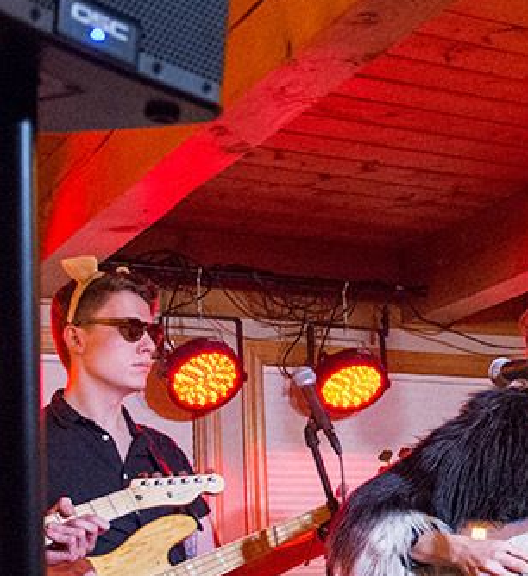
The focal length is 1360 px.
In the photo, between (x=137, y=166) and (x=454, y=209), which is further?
(x=454, y=209)

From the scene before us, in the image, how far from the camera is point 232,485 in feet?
17.4

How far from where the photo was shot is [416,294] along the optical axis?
584 cm

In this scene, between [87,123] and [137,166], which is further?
[137,166]

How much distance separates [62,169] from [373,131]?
1046 mm

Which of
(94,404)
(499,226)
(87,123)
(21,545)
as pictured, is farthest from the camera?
(499,226)

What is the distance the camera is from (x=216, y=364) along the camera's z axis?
4.98 metres

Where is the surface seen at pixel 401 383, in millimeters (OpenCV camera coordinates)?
(596, 415, 5868)

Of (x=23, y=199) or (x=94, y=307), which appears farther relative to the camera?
(x=94, y=307)

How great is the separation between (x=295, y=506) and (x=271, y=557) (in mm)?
1872

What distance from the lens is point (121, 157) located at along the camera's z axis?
401 cm

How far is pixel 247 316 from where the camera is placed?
18.3 ft

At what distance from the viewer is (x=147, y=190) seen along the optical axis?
393 centimetres

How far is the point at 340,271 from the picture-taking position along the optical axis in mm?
5822

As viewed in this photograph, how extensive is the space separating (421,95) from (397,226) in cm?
130

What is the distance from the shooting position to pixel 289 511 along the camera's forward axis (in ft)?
17.7

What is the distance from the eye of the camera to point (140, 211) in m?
4.10

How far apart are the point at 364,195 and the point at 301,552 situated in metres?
2.00

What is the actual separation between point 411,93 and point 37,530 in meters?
3.68

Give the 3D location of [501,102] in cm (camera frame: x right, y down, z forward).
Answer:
(78, -60, 449)

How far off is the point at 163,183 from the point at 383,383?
177cm

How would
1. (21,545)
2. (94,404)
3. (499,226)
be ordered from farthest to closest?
(499,226)
(94,404)
(21,545)

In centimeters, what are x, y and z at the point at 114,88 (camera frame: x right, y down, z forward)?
(-10, -13, 95)
